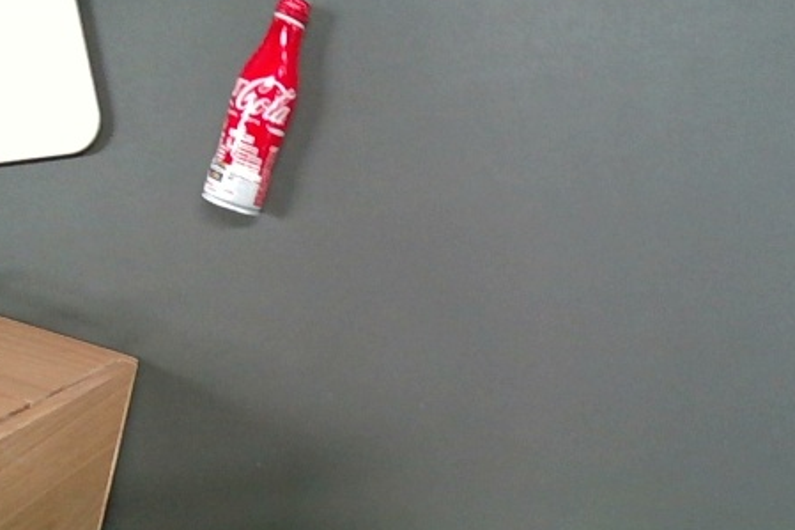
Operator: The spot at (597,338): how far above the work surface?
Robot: 0 millimeters.
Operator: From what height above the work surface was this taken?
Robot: 658 millimeters.
